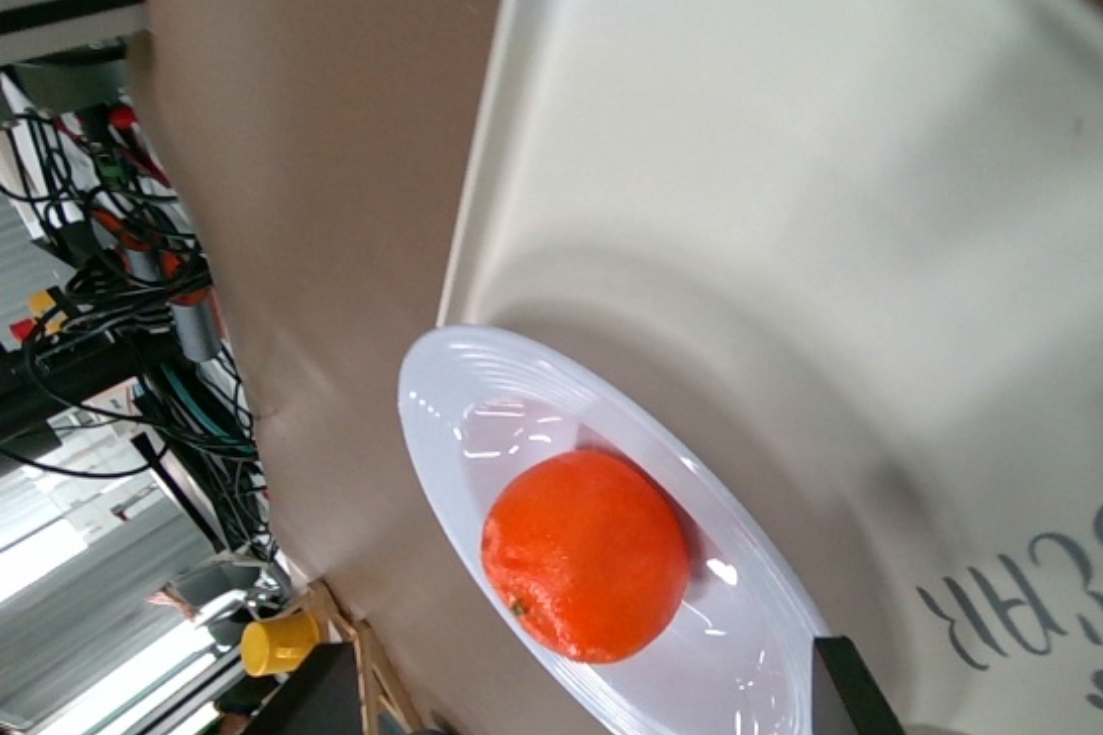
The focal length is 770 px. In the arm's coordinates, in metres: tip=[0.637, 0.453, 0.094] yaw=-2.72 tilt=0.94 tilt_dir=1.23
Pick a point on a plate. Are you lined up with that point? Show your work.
Plate: at (709, 704)
Going straight down, the gripper lands at: (731, 509)
Offset right in the picture ≈ -0.007 m
Offset up in the picture ≈ -0.146 m
Picture right, in the arm's axes = (cos(yaw), sin(yaw)) = (cos(-2.72), sin(-2.72)) = (-0.912, -0.409)
Picture up, in the arm's axes = (-sin(yaw), cos(yaw)) = (0.409, -0.912)
Move = offset right · picture right + offset up · picture up = -0.007 · (-0.912, -0.409) + (-0.146) · (0.409, -0.912) = (-0.053, 0.136) m
New position = tip + move = (0.637, 0.453) + (-0.053, 0.136) = (0.584, 0.589) m
Distance to move = √((-0.053)² + 0.136²) = 0.146 m
Lined up (within 0.02 m)? 0.146 ≥ 0.02, so no
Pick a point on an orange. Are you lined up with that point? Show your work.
Orange: at (583, 547)
Going straight down, the gripper lands at: (731, 509)
Offset right in the picture ≈ -0.048 m
Offset up in the picture ≈ -0.053 m
Picture right, in the arm's axes = (cos(yaw), sin(yaw)) = (cos(-2.72), sin(-2.72)) = (-0.912, -0.409)
Picture up, in the arm's axes = (-sin(yaw), cos(yaw)) = (0.409, -0.912)
Move = offset right · picture right + offset up · picture up = -0.048 · (-0.912, -0.409) + (-0.053) · (0.409, -0.912) = (0.022, 0.068) m
New position = tip + move = (0.637, 0.453) + (0.022, 0.068) = (0.659, 0.521) m
Distance to move = √(0.022² + 0.068²) = 0.071 m
Lined up (within 0.02 m)? 0.071 ≥ 0.02, so no
